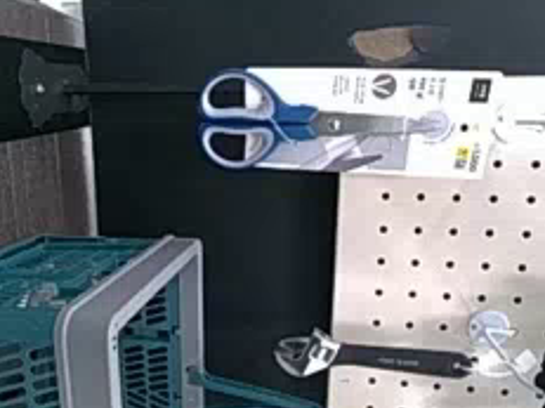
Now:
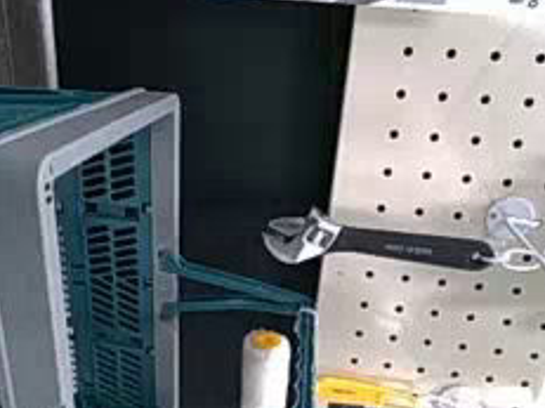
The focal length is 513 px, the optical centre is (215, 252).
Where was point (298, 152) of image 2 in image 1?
[302, 275]
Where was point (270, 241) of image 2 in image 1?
[281, 357]
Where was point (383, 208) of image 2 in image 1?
[378, 323]
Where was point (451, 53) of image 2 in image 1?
[421, 196]
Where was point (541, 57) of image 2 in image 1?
[493, 198]
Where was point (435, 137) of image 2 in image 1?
[415, 263]
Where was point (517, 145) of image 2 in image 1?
[485, 267]
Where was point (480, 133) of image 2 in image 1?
[453, 258]
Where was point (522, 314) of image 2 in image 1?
out of view
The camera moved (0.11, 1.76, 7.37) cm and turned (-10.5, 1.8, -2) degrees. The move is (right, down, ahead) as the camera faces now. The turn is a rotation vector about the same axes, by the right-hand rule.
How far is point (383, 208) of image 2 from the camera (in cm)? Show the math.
Match in image 1: (378, 323)
Lens distortion: small
Corrected for the turn = (378, 323) rotated by (10.5, -1.8, 2) degrees = (358, 234)
Parallax in y = 234 - 208 = 26 px
Pixels from centre = 234 - 252 = -18 px
Depth = (focal length * move down - pixels from centre * move ahead) / parallax = (513 * 1.76 - (-18) * 7.37) / 26 = (902.88 - (-132.66)) / 26 = 1035.54 / 26 = 39.8 cm
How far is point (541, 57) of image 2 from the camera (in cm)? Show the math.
Match in image 1: (493, 198)
Lens distortion: small
Corrected for the turn = (493, 198) rotated by (10.5, -1.8, 2) degrees = (485, 112)
Parallax in x = 485 - 541 = -56 px
Pixels from centre = 485 - 215 = 270 px
Depth = (focal length * move right - pixels from centre * move ahead) / parallax = (513 * 0.11 - 270 * 7.37) / (-56) = (56.43 - 1989.9) / (-56) = -1933.47 / (-56) = 34.5 cm
